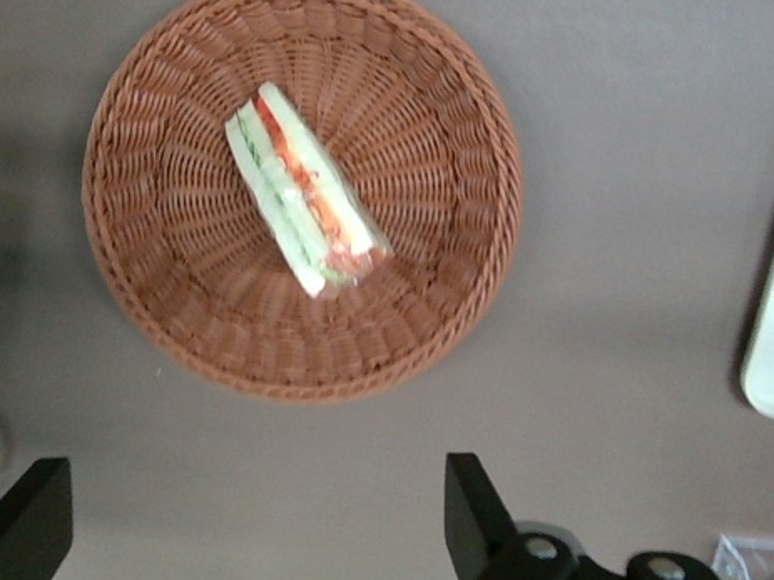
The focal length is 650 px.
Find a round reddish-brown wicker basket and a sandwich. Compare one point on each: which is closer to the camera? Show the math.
Round reddish-brown wicker basket: pixel (181, 86), depth ≈ 45.1 cm
Sandwich: pixel (303, 193), depth ≈ 38.5 cm
Comparison: 38.5 < 45.1
Closer: sandwich
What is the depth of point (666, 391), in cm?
52.6
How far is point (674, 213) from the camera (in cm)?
49.4
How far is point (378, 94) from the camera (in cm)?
45.6
